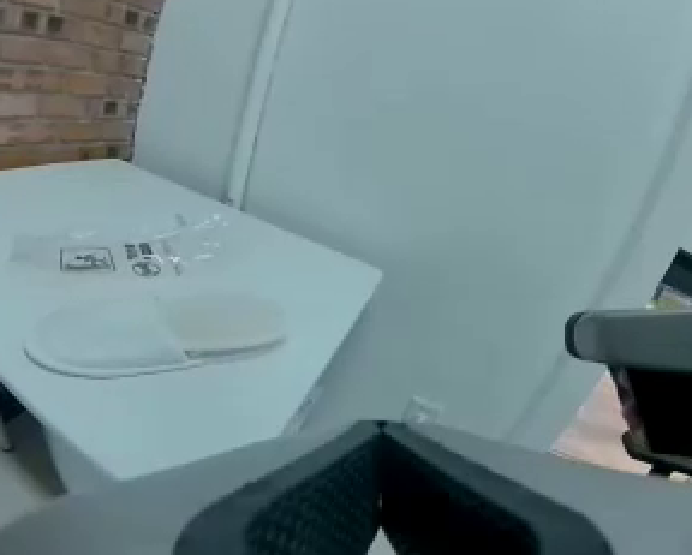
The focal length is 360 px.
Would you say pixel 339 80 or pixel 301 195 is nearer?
pixel 339 80

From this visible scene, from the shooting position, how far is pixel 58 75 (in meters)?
0.66

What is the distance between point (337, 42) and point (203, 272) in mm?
562

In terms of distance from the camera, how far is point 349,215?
813mm

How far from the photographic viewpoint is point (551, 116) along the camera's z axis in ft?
1.99

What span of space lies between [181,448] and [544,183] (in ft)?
2.39

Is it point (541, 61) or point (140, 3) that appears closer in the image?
point (541, 61)

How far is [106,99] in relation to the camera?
0.81m

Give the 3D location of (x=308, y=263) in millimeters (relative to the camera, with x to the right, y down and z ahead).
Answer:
(-71, -27, 693)

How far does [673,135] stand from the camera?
1.722 feet

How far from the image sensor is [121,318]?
1.267ft

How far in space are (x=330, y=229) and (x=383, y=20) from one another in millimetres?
477

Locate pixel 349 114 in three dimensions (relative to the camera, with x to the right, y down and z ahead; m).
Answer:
(0.004, -0.354, 0.742)

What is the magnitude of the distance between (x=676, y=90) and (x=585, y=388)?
66.8 cm

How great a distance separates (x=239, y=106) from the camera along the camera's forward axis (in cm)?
81.5

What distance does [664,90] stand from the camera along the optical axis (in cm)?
50.5

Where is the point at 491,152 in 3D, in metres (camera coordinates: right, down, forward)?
(0.291, -0.251, 0.668)

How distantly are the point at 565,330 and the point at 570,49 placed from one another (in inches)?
27.17

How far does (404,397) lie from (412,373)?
7.9 centimetres

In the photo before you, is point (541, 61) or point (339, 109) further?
point (339, 109)

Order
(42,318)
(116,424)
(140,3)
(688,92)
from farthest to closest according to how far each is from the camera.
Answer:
(140,3), (688,92), (42,318), (116,424)

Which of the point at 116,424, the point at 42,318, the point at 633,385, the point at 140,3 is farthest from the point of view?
the point at 140,3

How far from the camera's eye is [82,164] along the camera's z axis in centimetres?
78.1
